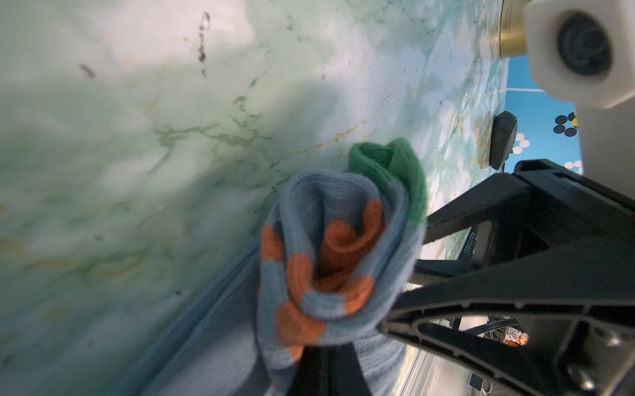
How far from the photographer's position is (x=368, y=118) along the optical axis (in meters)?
0.119

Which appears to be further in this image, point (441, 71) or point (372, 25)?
point (441, 71)

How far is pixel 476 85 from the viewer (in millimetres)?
267

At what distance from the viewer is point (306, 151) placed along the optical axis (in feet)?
0.306

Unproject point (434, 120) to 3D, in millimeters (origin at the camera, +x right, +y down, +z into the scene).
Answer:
(95, -59, 185)

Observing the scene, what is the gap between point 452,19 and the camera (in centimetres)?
17.9

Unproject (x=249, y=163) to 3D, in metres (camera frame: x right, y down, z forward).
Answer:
(-0.022, -0.011, 0.077)

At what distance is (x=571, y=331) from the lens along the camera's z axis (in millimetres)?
79

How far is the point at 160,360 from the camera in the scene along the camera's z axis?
7.0 centimetres

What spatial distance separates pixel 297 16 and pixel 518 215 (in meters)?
0.124

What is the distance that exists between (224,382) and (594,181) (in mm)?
164

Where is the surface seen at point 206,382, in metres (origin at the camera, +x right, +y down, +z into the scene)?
(-0.033, 0.051, 0.075)

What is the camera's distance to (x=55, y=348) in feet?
0.177

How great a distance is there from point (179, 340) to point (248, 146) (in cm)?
5.7

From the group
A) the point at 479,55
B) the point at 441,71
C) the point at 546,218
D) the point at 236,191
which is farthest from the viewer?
the point at 479,55

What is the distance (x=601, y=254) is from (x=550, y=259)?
0.041 ft

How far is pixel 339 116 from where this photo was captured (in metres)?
0.103

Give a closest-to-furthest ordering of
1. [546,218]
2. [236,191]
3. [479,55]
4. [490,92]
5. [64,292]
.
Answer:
1. [64,292]
2. [236,191]
3. [546,218]
4. [479,55]
5. [490,92]

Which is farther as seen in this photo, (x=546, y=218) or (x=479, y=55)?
(x=479, y=55)

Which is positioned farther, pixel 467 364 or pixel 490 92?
pixel 490 92

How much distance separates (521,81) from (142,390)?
651mm

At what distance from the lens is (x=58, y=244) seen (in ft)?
0.166

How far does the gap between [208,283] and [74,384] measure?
0.101 feet
